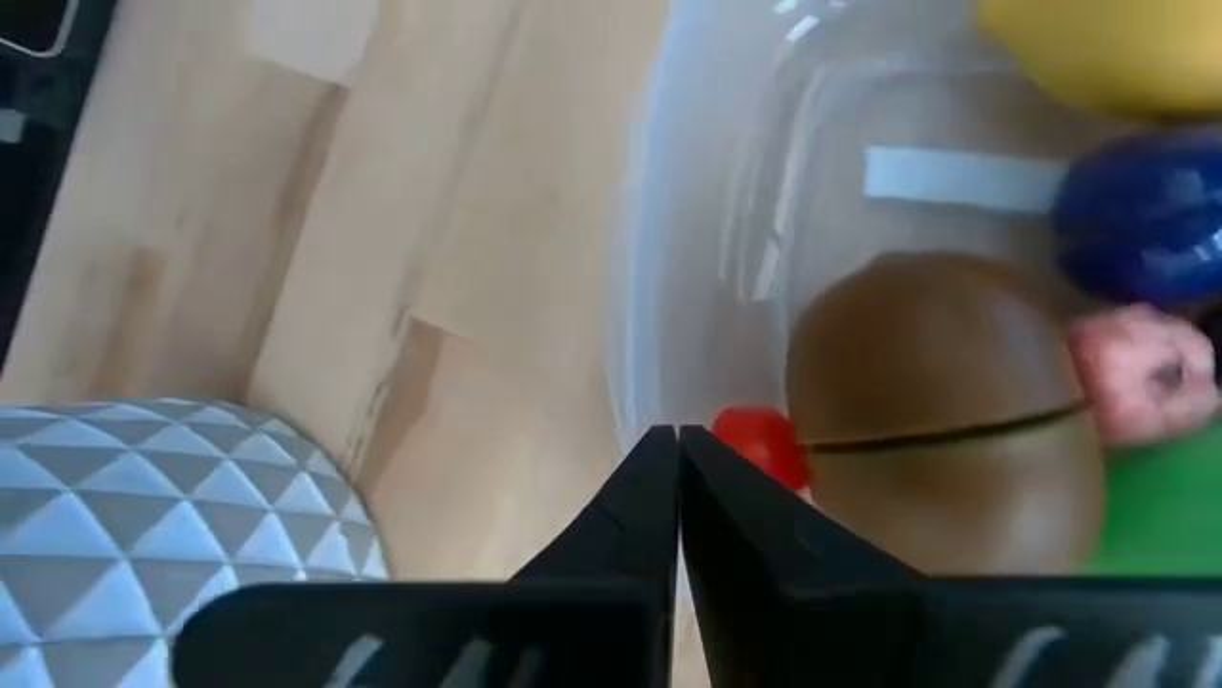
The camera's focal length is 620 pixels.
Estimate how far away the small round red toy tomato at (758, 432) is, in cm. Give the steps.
True size ≈ 2.3 cm
Edges: (727, 409), (807, 469)
Size in the image = √((807 − 727)² + (469 − 409)²) = 100 px
Distance from the camera = focal length × true size / size in the image = 620 × 2.3 / 100 = 14.3 cm
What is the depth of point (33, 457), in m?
0.116
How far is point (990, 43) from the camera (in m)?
0.143
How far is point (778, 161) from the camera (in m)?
0.153
